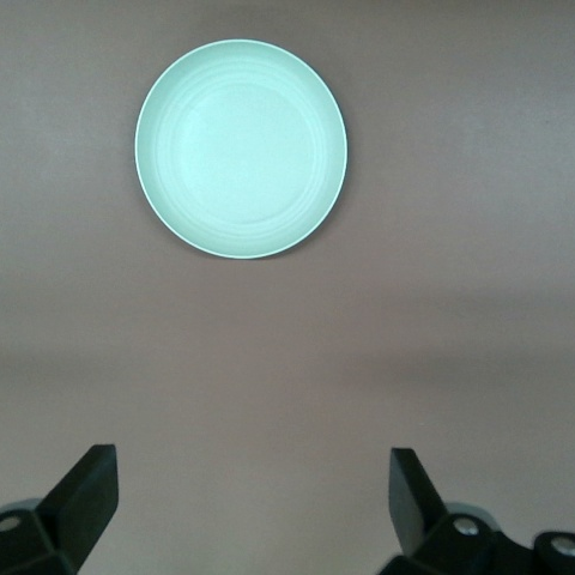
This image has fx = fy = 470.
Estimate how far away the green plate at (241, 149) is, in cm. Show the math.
Physical size ≈ 22.8 cm
Edges: (241, 40), (241, 259)
Size in pixels = 259 - 40 = 219 px
Depth = focal length × physical size / size in pixels = 470 × 22.8 / 219 = 48.9 cm
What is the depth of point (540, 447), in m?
0.582
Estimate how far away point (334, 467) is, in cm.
59.0
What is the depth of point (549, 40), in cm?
49.1
